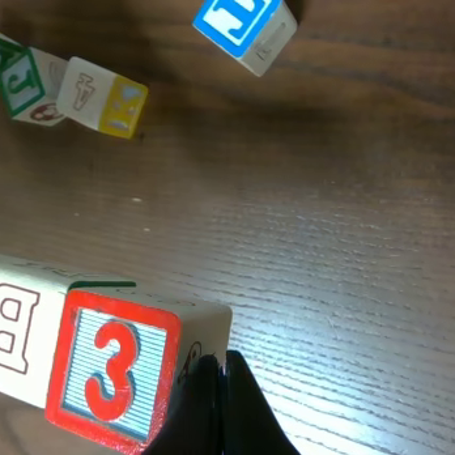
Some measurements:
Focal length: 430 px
Prompt: Determine the physical width of the pale block @ (102, 98). (in cm)
Response: 4.0 cm

Prompt: Tell me the distance between the camera and the pale block @ (102, 98). (in cm)
Response: 20.7 cm

Prompt: Tell me the distance from the viewpoint to the green-faced cube @ (33, 73). (in cm)
Response: 22.5 cm

